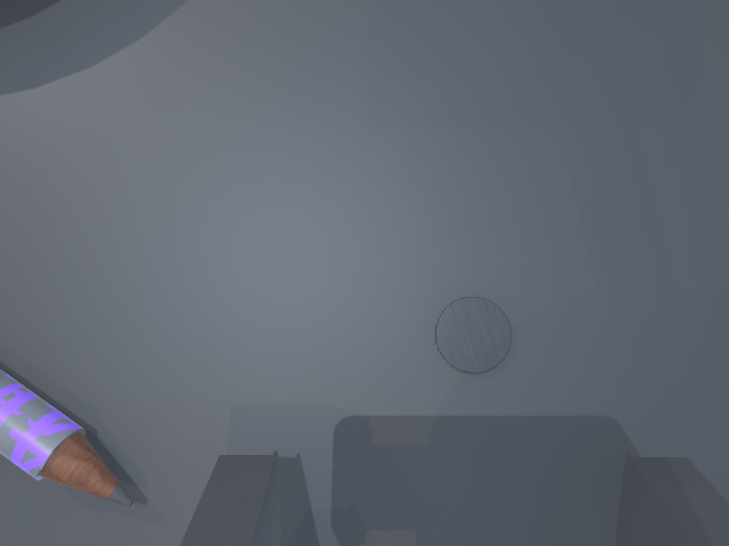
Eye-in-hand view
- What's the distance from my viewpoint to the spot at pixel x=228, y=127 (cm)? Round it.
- 15 centimetres
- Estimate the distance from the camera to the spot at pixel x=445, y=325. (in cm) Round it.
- 14 centimetres
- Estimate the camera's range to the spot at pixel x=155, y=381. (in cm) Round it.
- 14 centimetres
